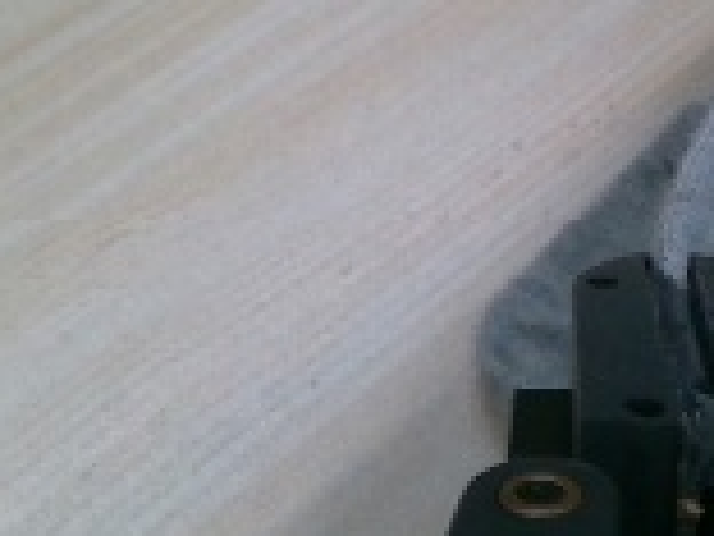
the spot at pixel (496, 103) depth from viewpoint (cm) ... 17.6
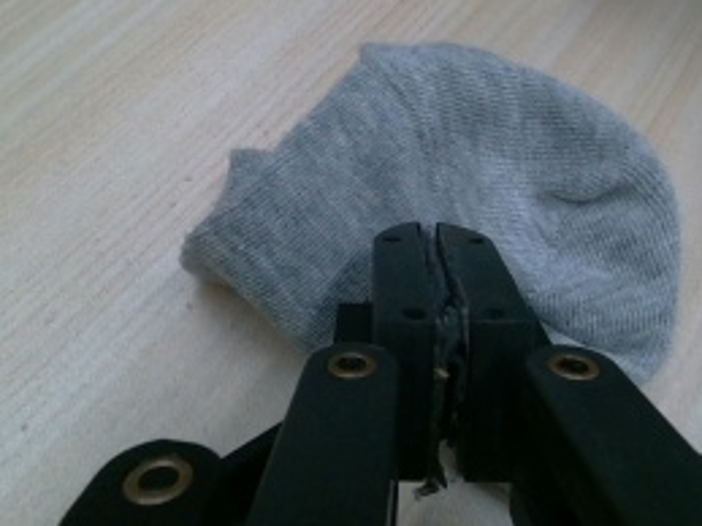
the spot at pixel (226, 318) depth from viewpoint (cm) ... 11.3
